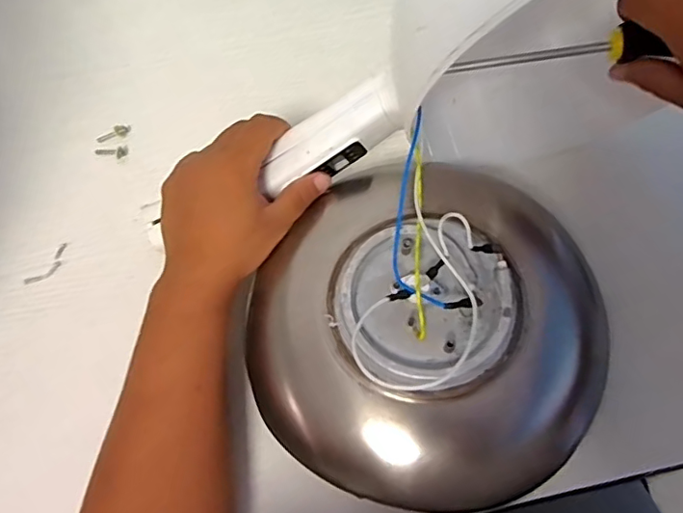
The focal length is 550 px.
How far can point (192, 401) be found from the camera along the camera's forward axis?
315 mm

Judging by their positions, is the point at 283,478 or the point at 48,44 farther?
the point at 48,44

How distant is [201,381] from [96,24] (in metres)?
0.403

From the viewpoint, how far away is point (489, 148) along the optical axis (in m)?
0.456

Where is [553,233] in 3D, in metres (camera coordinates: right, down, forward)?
(0.140, -0.015, 0.367)

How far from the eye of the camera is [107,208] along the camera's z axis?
1.488ft

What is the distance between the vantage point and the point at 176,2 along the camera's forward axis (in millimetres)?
540

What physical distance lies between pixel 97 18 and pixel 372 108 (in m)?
0.352

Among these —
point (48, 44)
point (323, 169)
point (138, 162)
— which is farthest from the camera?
point (48, 44)

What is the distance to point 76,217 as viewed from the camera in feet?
1.483

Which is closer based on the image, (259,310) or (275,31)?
(259,310)

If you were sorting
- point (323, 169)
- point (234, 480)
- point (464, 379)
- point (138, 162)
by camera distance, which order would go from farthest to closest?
1. point (138, 162)
2. point (323, 169)
3. point (234, 480)
4. point (464, 379)

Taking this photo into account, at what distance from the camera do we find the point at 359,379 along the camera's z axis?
1.027 feet

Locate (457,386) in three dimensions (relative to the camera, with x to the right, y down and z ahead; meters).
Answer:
(0.064, 0.072, 0.305)

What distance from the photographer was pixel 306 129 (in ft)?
1.198

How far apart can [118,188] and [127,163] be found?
0.98 inches

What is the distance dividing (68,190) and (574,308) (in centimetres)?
40.5

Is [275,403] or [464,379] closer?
[464,379]

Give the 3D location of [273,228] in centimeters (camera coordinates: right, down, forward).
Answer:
(-4.4, -1.8, 35.4)

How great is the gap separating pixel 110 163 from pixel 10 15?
0.702 ft

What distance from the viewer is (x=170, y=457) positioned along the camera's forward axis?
0.996 feet

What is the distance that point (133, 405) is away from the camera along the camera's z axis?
32.2 centimetres

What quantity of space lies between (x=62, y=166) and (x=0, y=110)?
0.318 feet
